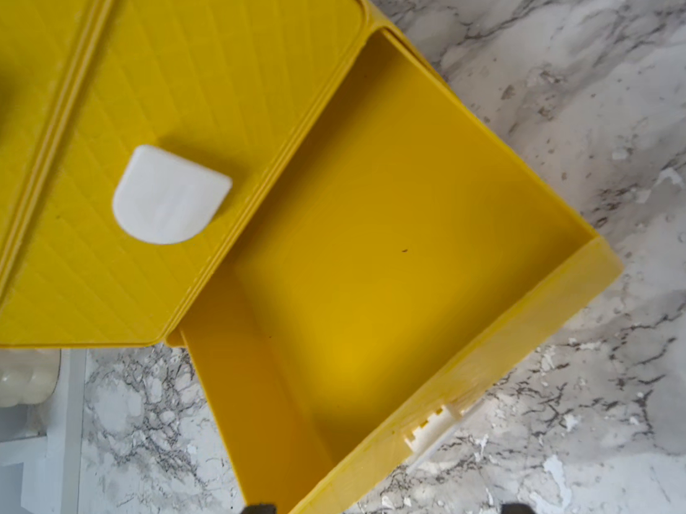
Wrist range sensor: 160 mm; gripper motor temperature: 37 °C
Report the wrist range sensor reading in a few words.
160 mm
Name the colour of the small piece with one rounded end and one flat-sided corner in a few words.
White
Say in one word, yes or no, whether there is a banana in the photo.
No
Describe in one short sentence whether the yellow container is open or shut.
The yellow container is open.
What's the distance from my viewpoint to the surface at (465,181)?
roughly 203 mm
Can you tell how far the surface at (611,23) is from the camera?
roughly 175 mm
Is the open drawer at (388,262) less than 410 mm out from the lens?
yes
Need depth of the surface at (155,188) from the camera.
roughly 155 mm
